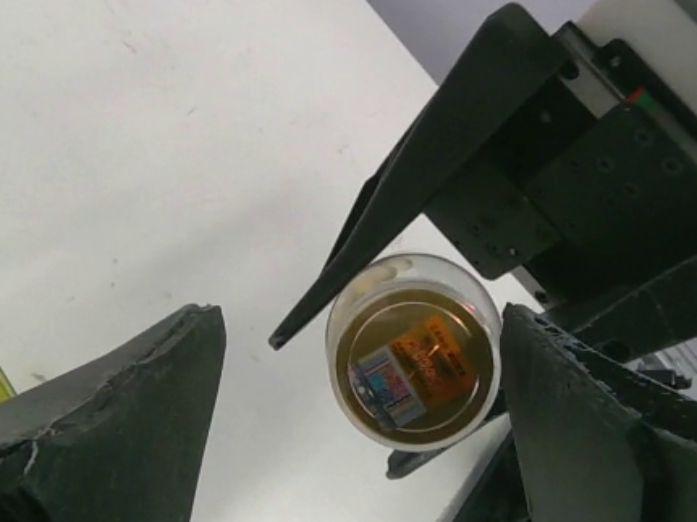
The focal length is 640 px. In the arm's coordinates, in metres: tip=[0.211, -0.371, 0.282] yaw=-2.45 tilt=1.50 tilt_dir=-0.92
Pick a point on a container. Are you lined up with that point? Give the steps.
Container: pixel (413, 332)
Where the gripper would land if lowered vertically: (358, 317)
Gap right in the picture ~ 0.011 m
Gap up in the picture ~ -0.004 m
Picture right, in the arm's axes = (cos(yaw), sin(yaw)) = (cos(-2.45), sin(-2.45)) = (-0.770, -0.638)
Picture up, in the arm's axes = (-sin(yaw), cos(yaw)) = (0.638, -0.770)
Move = gap right * picture right + gap up * picture up = 0.011 * (-0.770, -0.638) + (-0.004) * (0.638, -0.770) = (-0.011, -0.004) m
New position = tip + move = (0.211, -0.371) + (-0.011, -0.004) = (0.200, -0.375) m
Length of the move = sqrt((-0.011)**2 + (-0.004)**2) = 0.012 m
Lined up (within 0.02 m)? 0.012 < 0.02, so yes
